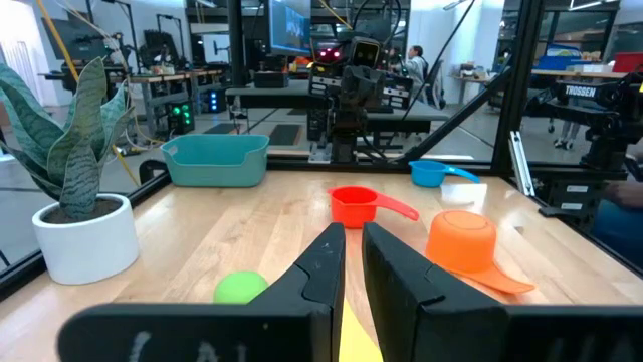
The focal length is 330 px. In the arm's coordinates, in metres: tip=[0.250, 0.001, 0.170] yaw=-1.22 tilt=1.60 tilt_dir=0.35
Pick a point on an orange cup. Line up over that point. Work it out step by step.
Orange cup: pixel (460, 245)
Spot straight below the gripper: below the image
Gap right in the image ≈ 0.145 m
Gap up in the image ≈ 0.232 m
Image right, in the arm's axes = (cos(yaw), sin(yaw)) = (cos(-1.22), sin(-1.22)) = (0.344, -0.939)
Image up, in the arm's axes = (-sin(yaw), cos(yaw)) = (0.939, 0.344)
Move = gap right × image right + gap up × image up = 0.145 × (0.344, -0.939) + 0.232 × (0.939, 0.344) = (0.268, -0.056) m
New position = tip + move = (0.250, 0.001) + (0.268, -0.056) = (0.518, -0.055) m
Length of the move = √(0.268² + (-0.056)²) = 0.274 m
Lined up to begin with (within 0.02 m)? 0.274 ≥ 0.02, so no
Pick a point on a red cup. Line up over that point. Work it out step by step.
Red cup: pixel (356, 195)
Spot straight below the gripper: below the image
Gap right in the image ≈ 0.040 m
Gap up in the image ≈ 0.406 m
Image right, in the arm's axes = (cos(yaw), sin(yaw)) = (cos(-1.22), sin(-1.22)) = (0.344, -0.939)
Image up, in the arm's axes = (-sin(yaw), cos(yaw)) = (0.939, 0.344)
Move = gap right × image right + gap up × image up = 0.040 × (0.344, -0.939) + 0.406 × (0.939, 0.344) = (0.395, 0.102) m
New position = tip + move = (0.250, 0.001) + (0.395, 0.102) = (0.645, 0.103) m
Length of the move = √(0.395² + 0.102²) = 0.408 m
Lined up to begin with (within 0.02 m)? 0.408 ≥ 0.02, so no
